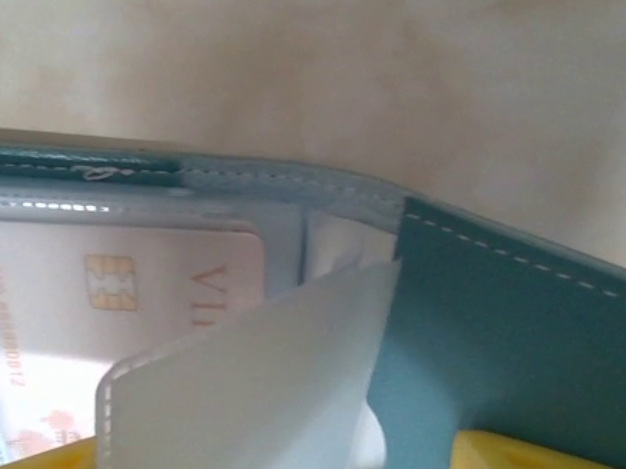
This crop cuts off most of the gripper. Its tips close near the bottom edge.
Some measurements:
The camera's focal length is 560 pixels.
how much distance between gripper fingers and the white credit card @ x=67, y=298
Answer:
Estimated at 2.0 in.
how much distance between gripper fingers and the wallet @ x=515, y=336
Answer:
Estimated at 1.6 in.
